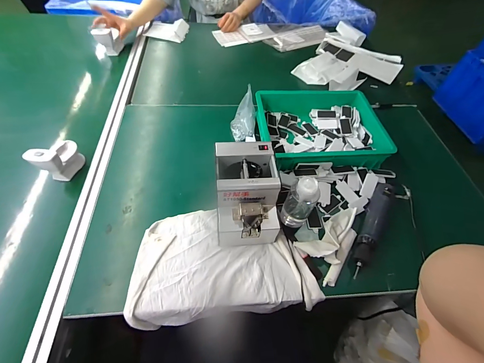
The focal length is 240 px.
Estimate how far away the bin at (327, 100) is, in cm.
70.3
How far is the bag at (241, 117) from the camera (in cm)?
72.1
